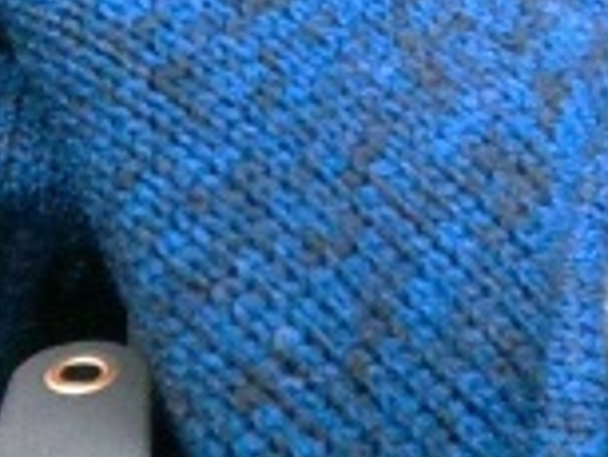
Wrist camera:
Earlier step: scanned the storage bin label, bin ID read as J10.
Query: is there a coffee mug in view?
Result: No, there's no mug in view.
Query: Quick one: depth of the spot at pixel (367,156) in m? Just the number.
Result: 0.068
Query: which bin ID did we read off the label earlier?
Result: Bin J10.
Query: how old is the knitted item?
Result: Can't tell from a photo.
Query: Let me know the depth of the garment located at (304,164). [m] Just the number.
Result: 0.068
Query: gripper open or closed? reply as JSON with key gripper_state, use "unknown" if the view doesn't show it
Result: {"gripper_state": "unknown"}
